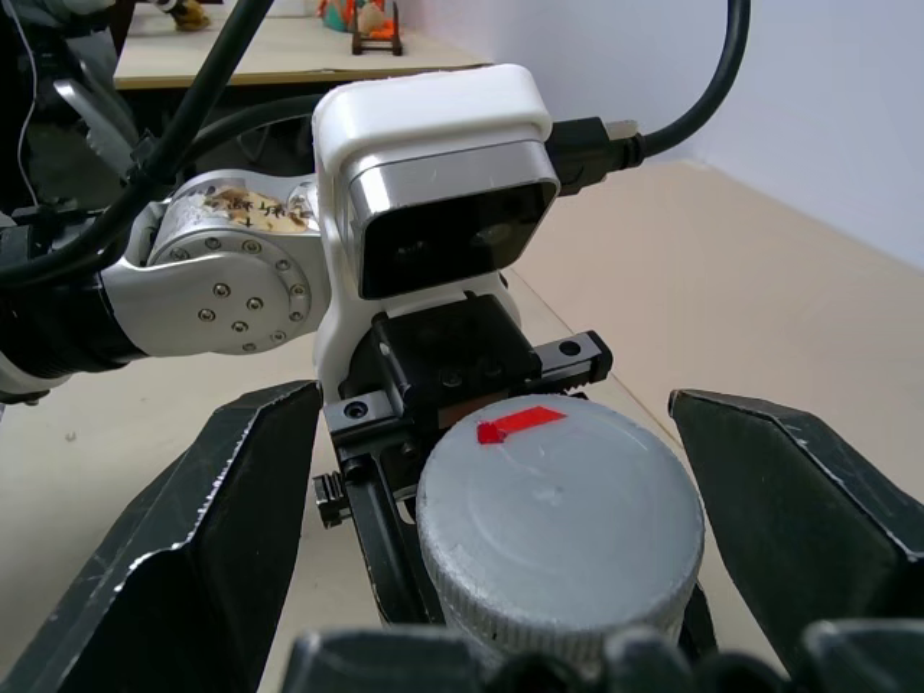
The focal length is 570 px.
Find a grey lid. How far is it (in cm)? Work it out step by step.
Pixel: (559, 530)
Opposite edges: (417, 505), (701, 549)
Span in pixels = sqrt((701 - 417)^2 + (549 - 505)^2) = 287 px
Physical span: about 4.5 cm
Depth = focal length * physical span / span in pixels = 570 * 4.5 / 287 = 8.9 cm
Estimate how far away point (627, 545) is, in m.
0.081
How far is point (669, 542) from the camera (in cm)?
8.1
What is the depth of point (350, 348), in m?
0.157
